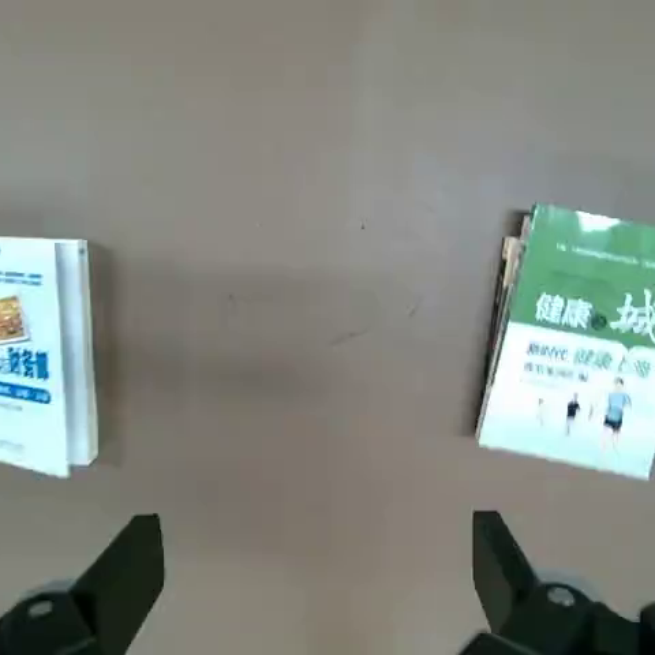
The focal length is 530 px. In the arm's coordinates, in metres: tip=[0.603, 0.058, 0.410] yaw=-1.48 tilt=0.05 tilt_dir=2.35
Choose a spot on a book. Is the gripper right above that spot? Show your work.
Book: at (609, 292)
Going straight down, the gripper lands at: (358, 326)
Error right in the picture ≈ 0.237 m
Error up in the picture ≈ 0.037 m
Picture right, in the arm's axes = (cos(yaw), sin(yaw)) = (cos(-1.48), sin(-1.48)) = (0.091, -0.996)
Picture up, in the arm's axes = (-sin(yaw), cos(yaw)) = (0.996, 0.091)
Move = error right * picture right + error up * picture up = 0.237 * (0.091, -0.996) + 0.037 * (0.996, 0.091) = (0.058, -0.233) m
Target = tip + move = (0.603, 0.058) + (0.058, -0.233) = (0.661, -0.175) m
Length of the move = sqrt(0.058^2 + (-0.233)^2) = 0.240 m
Lined up (within 0.02 m)? 0.240 >= 0.02, so no
